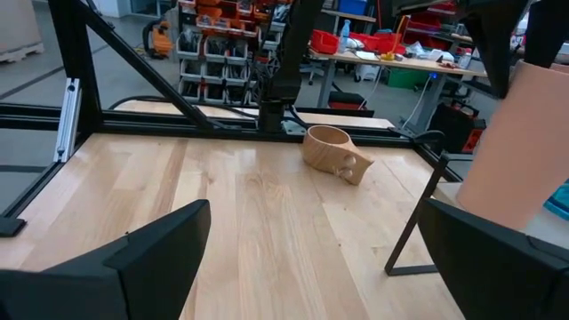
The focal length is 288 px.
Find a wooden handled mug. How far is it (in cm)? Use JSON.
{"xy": [336, 152], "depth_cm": 52.9}
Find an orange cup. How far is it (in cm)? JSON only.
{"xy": [510, 145], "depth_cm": 22.7}
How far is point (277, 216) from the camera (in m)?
0.43
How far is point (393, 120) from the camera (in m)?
3.25
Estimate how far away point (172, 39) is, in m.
2.13
